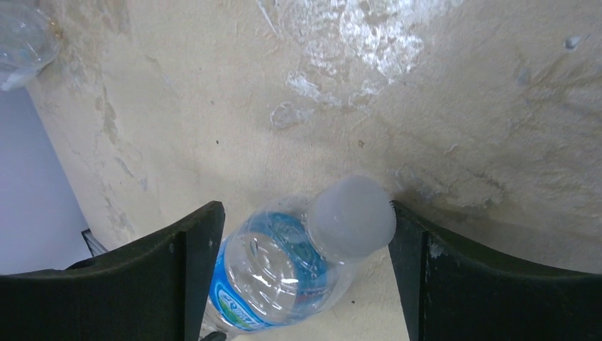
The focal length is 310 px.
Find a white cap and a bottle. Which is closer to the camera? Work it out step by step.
White cap: pixel (352, 213), depth ≈ 12.5 cm
Bottle: pixel (291, 255), depth ≈ 14.6 cm
Depths: 12.5 < 14.6
Answer: white cap
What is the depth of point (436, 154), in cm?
12.7
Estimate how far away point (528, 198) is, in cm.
11.2
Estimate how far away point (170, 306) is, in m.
0.09
